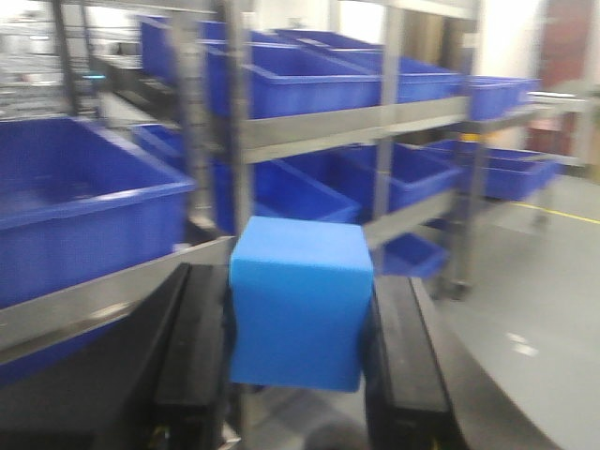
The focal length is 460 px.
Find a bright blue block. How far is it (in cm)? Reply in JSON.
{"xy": [300, 302], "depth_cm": 10.6}
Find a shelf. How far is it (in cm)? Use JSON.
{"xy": [309, 127], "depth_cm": 117.4}
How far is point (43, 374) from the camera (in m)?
0.071
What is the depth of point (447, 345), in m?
0.088
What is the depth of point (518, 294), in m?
2.556
